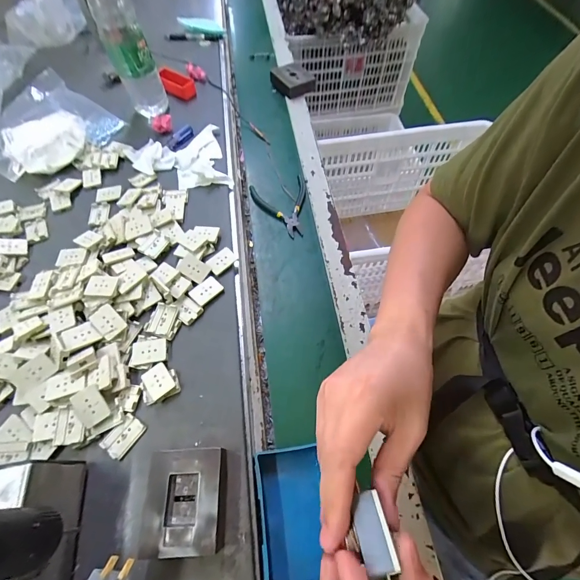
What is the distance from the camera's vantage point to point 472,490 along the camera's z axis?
0.342 m

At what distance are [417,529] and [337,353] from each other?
0.190 meters

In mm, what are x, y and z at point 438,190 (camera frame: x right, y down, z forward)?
(155, -104, 335)

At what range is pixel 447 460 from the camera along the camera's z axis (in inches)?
14.16

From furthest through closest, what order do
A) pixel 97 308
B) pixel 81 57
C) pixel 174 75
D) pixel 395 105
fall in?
pixel 395 105
pixel 81 57
pixel 174 75
pixel 97 308

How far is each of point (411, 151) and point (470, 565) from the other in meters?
0.869

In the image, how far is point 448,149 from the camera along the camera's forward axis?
90.2cm

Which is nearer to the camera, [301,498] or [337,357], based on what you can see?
[301,498]

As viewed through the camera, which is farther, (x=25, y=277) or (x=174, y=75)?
(x=174, y=75)

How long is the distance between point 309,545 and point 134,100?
68.0 centimetres

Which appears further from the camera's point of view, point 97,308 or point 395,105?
point 395,105

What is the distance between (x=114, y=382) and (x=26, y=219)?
30.7cm

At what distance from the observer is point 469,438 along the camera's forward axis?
12.77 inches

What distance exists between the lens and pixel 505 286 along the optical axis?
0.895 ft

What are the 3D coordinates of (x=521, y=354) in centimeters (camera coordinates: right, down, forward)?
(19.8, 5.5, 27.4)

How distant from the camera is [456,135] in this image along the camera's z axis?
86.7cm

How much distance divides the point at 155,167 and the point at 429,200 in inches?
16.19

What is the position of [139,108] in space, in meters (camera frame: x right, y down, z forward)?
(-0.265, -0.318, 0.564)

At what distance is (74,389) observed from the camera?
0.335m

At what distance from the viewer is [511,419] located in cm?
30.0

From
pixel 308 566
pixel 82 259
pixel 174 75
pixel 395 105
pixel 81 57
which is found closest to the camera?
pixel 308 566

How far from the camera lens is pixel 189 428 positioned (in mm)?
334

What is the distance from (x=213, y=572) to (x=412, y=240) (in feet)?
1.166
